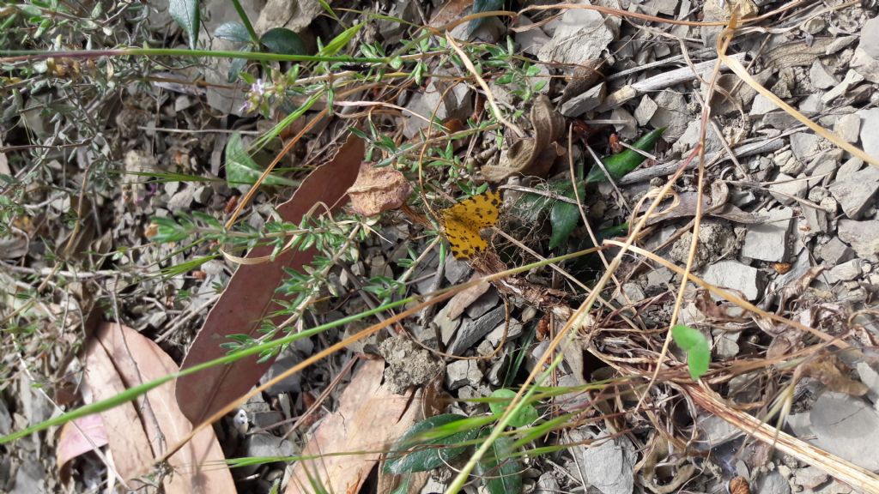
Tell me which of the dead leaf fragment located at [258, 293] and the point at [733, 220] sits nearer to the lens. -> the point at [733, 220]
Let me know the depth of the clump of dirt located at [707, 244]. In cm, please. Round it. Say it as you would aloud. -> thirty centimetres
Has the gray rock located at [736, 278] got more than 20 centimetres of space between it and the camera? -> yep
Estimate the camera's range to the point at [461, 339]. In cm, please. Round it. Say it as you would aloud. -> thirty-three centimetres
